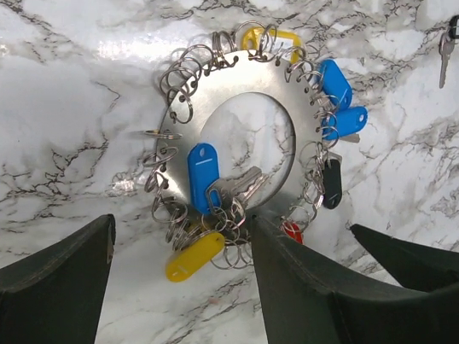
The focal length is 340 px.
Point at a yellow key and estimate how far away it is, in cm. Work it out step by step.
Pixel: (206, 248)
Edges: (167, 277), (221, 234)
Apparent size = sqrt((221 - 167)^2 + (277 - 234)^2) = 69 px
Real size: about 4.8 cm
Distance = focal length * real size / apparent size = 340 * 4.8 / 69 = 23.7 cm
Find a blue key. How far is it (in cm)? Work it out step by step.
Pixel: (204, 172)
Edges: (203, 143), (203, 213)
Apparent size = 213 - 143 = 70 px
Real size: about 4.7 cm
Distance = focal length * real size / apparent size = 340 * 4.7 / 70 = 22.8 cm
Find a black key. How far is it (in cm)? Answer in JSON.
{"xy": [333, 172], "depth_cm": 28.6}
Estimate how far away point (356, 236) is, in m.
0.264
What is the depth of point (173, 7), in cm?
19.0
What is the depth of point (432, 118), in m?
0.346
